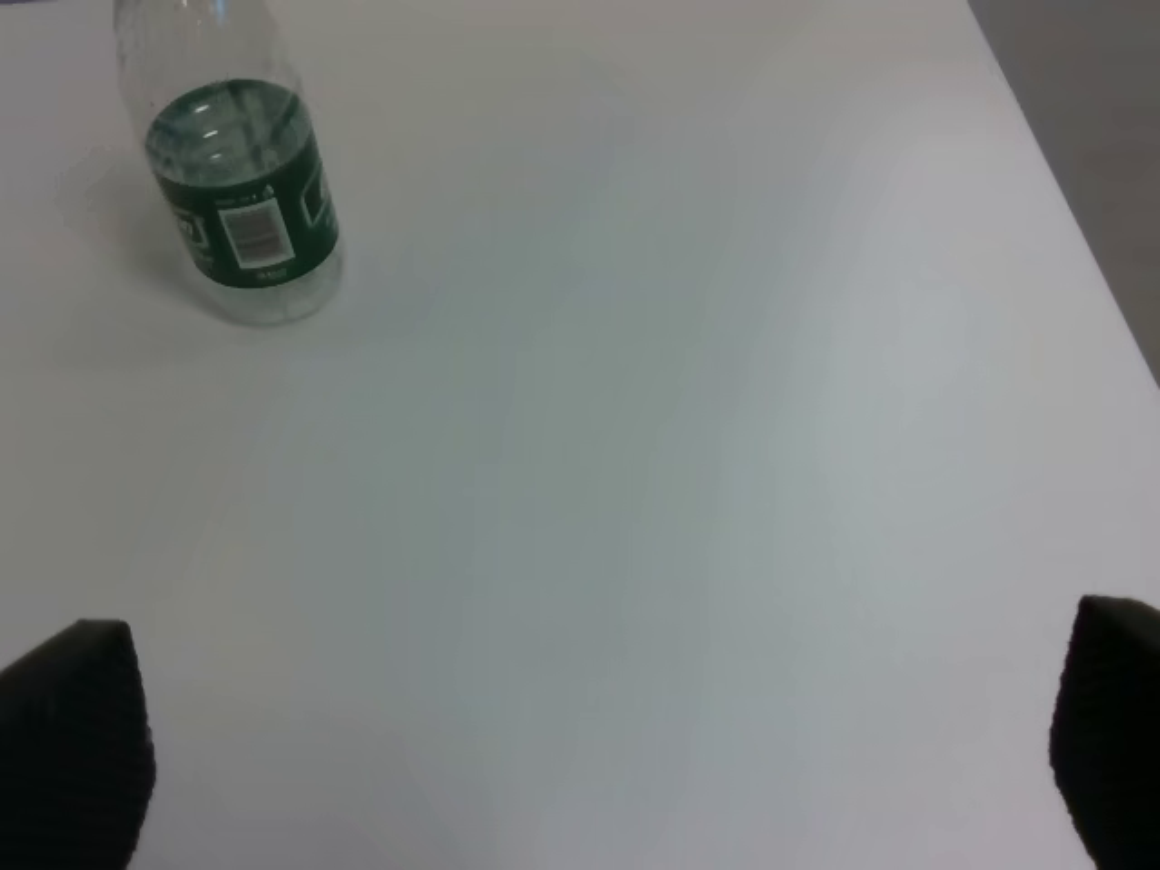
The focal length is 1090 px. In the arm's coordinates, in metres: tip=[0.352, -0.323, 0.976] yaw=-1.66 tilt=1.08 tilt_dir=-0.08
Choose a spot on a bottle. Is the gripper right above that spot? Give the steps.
Bottle: at (211, 91)
Where the gripper would land: below the image
Offset right in the image ≈ -0.129 m
Offset up in the image ≈ 0.278 m
Image right, in the arm's axes = (cos(yaw), sin(yaw)) = (cos(-1.66), sin(-1.66)) = (-0.089, -0.996)
Image up, in the arm's axes = (-sin(yaw), cos(yaw)) = (0.996, -0.089)
Move = offset right × image right + offset up × image up = -0.129 × (-0.089, -0.996) + 0.278 × (0.996, -0.089) = (0.288, 0.104) m
Target = tip + move = (0.352, -0.323) + (0.288, 0.104) = (0.640, -0.219) m
Length of the move = √(0.288² + 0.104²) = 0.306 m
Lined up (within 0.02 m)? 0.306 ≥ 0.02, so no
